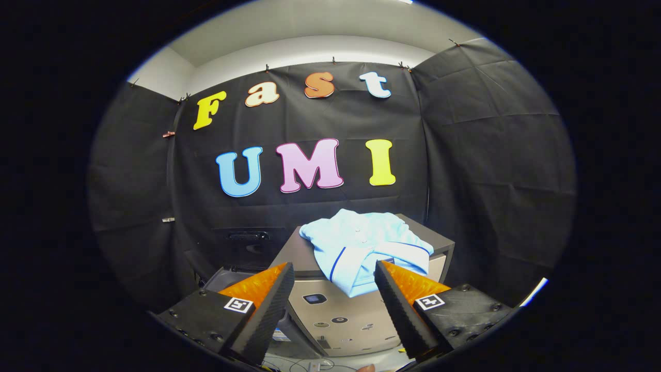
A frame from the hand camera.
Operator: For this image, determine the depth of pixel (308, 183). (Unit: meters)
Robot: 0.93 m
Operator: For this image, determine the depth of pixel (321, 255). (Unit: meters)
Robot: 0.31 m
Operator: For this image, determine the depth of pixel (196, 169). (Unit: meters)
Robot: 0.85 m
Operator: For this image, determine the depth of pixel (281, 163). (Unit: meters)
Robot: 0.91 m
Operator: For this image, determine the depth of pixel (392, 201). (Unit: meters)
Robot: 0.97 m
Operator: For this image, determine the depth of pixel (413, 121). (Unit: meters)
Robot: 0.96 m
